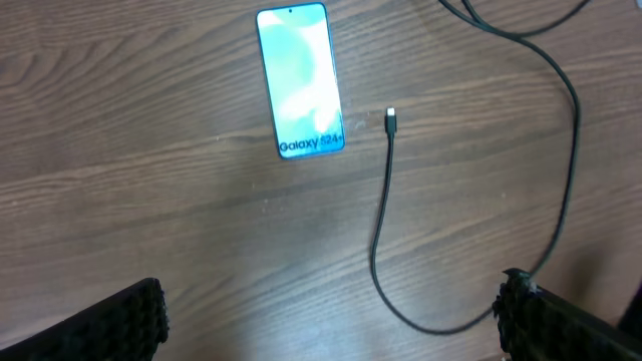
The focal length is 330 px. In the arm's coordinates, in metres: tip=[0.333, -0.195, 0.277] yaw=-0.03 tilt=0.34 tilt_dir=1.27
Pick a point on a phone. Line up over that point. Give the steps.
Phone: pixel (293, 26)
Spot straight below the gripper: (297, 177)
Error right in the picture ≈ -0.005 m
Error up in the picture ≈ 0.161 m
Picture right, in the arm's axes = (cos(yaw), sin(yaw)) = (cos(-0.03), sin(-0.03)) = (1.000, -0.030)
Picture up, in the arm's axes = (-sin(yaw), cos(yaw)) = (0.030, 1.000)
Move = error right × picture right + error up × picture up = -0.005 × (1.000, -0.030) + 0.161 × (0.030, 1.000) = (0.000, 0.161) m
Goal = tip + move = (0.333, -0.195) + (0.000, 0.161) = (0.333, -0.034) m
Distance to move = √(0.000² + 0.161²) = 0.161 m
Lined up to begin with (within 0.02 m)? 0.161 ≥ 0.02, so no
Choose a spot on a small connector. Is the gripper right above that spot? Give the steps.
Small connector: pixel (391, 116)
Spot straight below the gripper: (297, 177)
Error right in the picture ≈ 0.105 m
Error up in the picture ≈ 0.071 m
Picture right, in the arm's axes = (cos(yaw), sin(yaw)) = (cos(-0.03), sin(-0.03)) = (1.000, -0.030)
Picture up, in the arm's axes = (-sin(yaw), cos(yaw)) = (0.030, 1.000)
Move = error right × picture right + error up × picture up = 0.105 × (1.000, -0.030) + 0.071 × (0.030, 1.000) = (0.107, 0.068) m
Goal = tip + move = (0.333, -0.195) + (0.107, 0.068) = (0.440, -0.127) m
Distance to move = √(0.107² + 0.068²) = 0.127 m
Lined up (within 0.02 m)? 0.127 ≥ 0.02, so no
